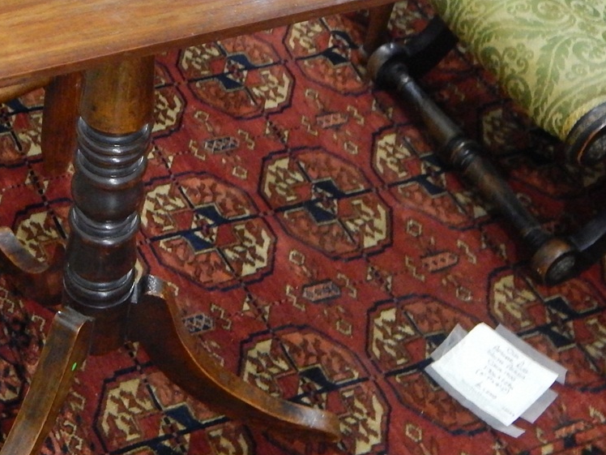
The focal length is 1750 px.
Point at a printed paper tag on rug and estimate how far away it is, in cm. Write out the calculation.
Pixel: (495, 375)
Edge pixels: (436, 350), (552, 398)
Apparent size = √((552 - 436)² + (398 - 350)²) = 126 px
Actual size ≈ 12.9 cm
Distance from the camera = focal length × actual size / apparent size = 1750 × 12.9 / 126 = 179.2 cm
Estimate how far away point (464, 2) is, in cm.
183.2
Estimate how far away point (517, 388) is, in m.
1.784
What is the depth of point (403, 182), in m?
1.976
